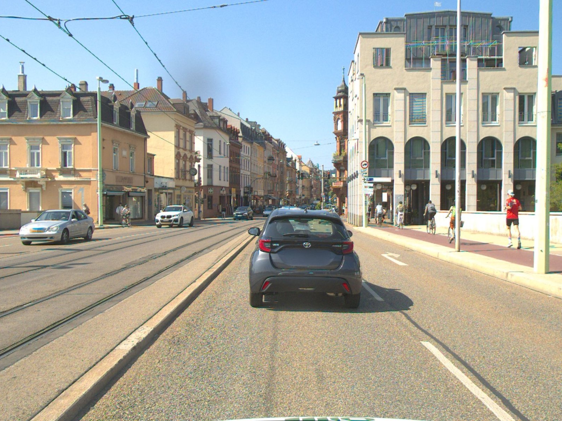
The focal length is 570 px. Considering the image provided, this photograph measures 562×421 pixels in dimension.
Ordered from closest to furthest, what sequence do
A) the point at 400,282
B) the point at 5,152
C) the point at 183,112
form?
the point at 400,282 < the point at 5,152 < the point at 183,112

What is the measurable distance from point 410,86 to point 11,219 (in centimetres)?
3038

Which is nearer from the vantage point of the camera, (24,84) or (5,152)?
(5,152)

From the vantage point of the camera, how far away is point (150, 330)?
6.61m

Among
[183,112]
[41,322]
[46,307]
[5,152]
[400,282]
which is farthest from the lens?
[183,112]

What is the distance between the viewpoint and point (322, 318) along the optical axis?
7.94m

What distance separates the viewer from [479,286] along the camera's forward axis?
11.5m

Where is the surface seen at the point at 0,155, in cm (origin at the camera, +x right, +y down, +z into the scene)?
(-2378, -440, 4885)

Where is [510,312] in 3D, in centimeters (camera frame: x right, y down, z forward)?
(350, 149, 854)

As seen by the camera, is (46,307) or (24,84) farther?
(24,84)

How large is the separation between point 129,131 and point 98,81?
10.2 meters

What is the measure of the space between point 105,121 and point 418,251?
3593 cm

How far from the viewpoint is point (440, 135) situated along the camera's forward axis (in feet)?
146

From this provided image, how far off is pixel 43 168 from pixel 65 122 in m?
4.14

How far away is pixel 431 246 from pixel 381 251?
177 centimetres

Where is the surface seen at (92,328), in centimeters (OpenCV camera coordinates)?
(-225, 134, 686)

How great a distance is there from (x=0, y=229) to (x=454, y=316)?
34.8 metres

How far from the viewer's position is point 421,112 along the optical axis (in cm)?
4460

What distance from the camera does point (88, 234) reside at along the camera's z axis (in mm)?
26286

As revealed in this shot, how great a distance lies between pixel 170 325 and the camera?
7.22 meters

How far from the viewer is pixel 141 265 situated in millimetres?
14432

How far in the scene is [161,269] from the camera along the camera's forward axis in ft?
44.5

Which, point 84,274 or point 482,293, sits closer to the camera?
point 482,293
